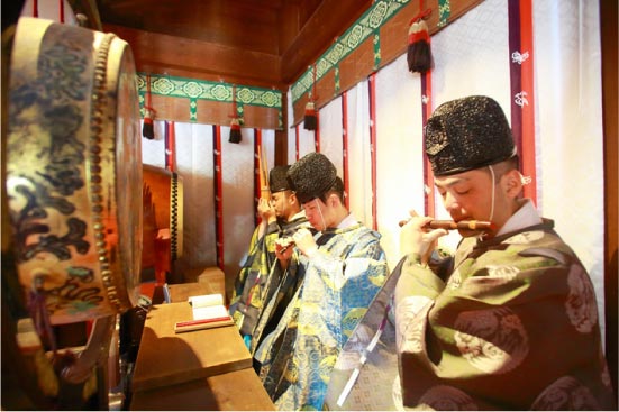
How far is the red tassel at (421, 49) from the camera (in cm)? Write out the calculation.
Edges: (417, 18), (420, 73)
Actual span ≈ 28.2 cm
Span in the image = √((420 - 417)² + (73 - 18)²) = 55 px
Focal length ≈ 320 px
Distance = focal length · actual span / span in the image = 320 · 28.2 / 55 = 164.1 cm
